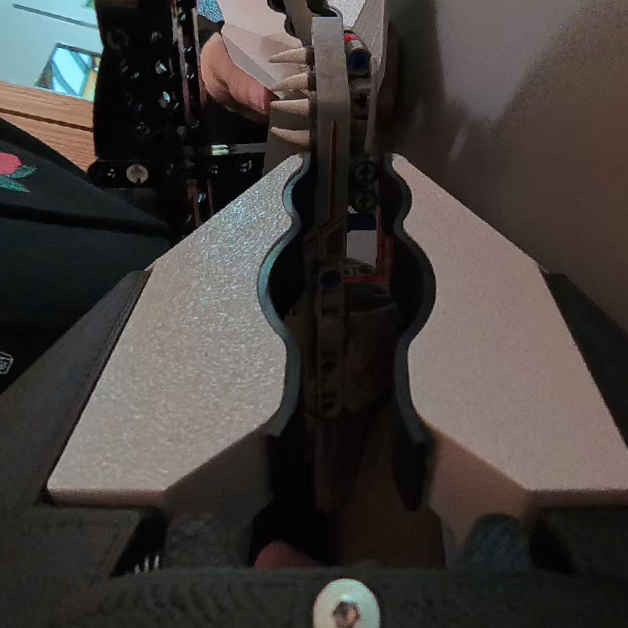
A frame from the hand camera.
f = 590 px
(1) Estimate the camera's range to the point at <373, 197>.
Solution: I'd estimate 14.3 cm.
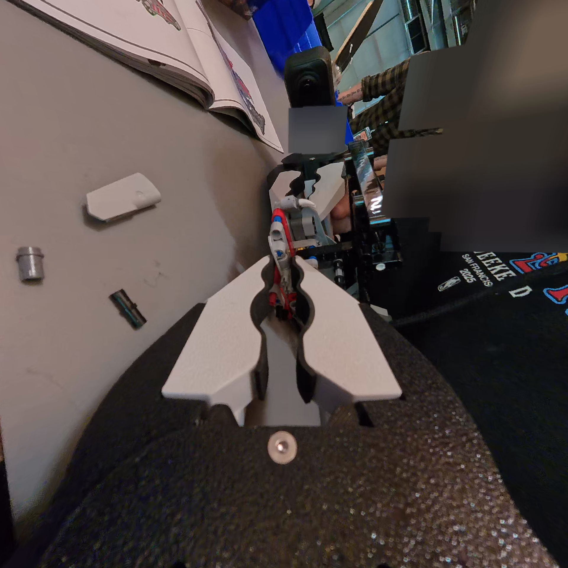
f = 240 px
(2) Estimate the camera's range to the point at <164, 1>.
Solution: I'd estimate 15.8 cm.
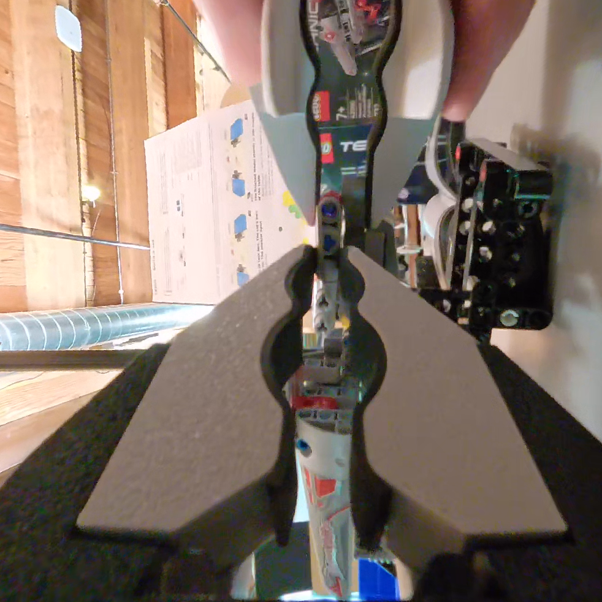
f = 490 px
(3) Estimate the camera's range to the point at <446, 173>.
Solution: I'd estimate 32.0 cm.
